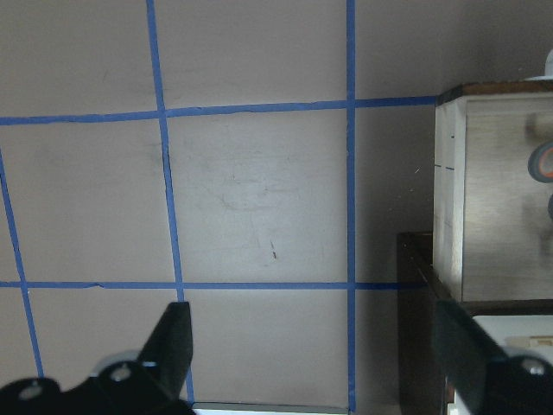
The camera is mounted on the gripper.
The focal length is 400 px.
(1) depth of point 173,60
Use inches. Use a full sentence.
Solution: Relative to the camera, point 173,60 sits at a depth of 19.7 in.
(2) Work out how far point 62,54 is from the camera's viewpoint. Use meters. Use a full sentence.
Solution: The depth of point 62,54 is 0.513 m.
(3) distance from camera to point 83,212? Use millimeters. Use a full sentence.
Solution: Point 83,212 appears at a camera distance of 558 mm.
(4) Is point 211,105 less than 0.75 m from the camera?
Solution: yes
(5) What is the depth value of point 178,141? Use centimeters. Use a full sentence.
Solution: From the viewpoint of this photo, point 178,141 is 52.2 cm away.
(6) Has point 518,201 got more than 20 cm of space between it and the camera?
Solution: yes
